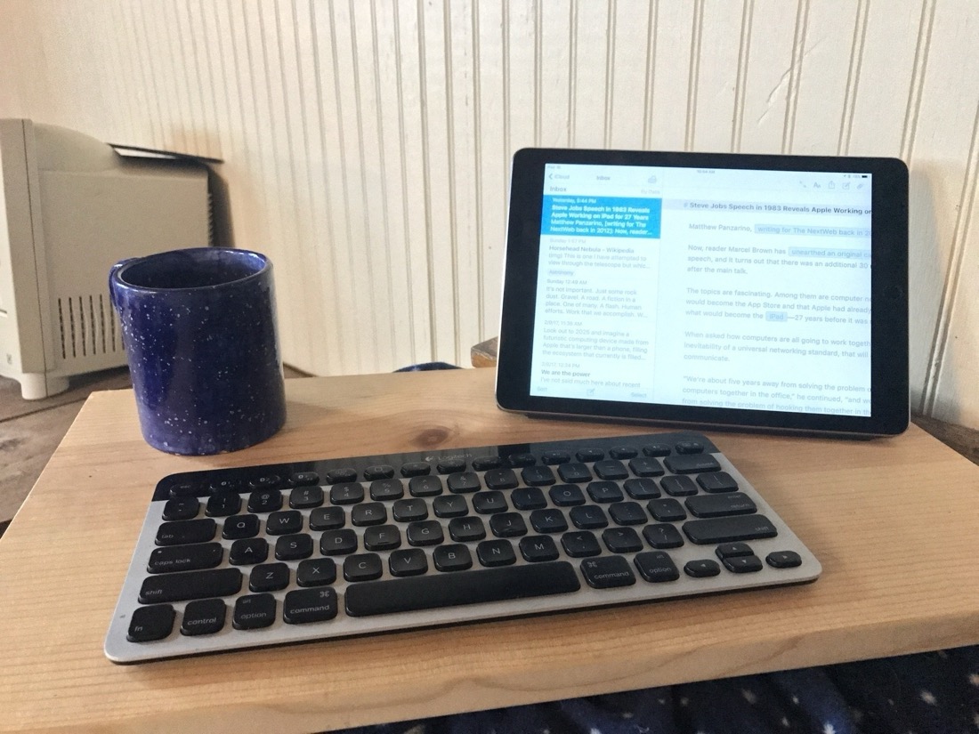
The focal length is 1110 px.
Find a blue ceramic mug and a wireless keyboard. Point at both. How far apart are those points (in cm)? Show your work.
Blue ceramic mug: pixel (201, 348), depth ~ 56.0 cm
Wireless keyboard: pixel (442, 539), depth ~ 48.1 cm
Offset in the image plane ~ 15.1 cm
Depth offset = 56.0 - 48.1 = 7.9 cm
Straight-line distance = sqrt(offset in the image plane**2 + depth offset**2) = sqrt(15.1**2 + 7.9**2) = 17.0 cm
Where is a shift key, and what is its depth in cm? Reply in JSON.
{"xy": [190, 585], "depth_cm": 45.2}
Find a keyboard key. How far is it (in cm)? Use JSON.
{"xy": [461, 588], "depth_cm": 45.1}
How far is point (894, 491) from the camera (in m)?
0.54
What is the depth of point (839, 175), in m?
0.59
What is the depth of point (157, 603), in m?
0.45
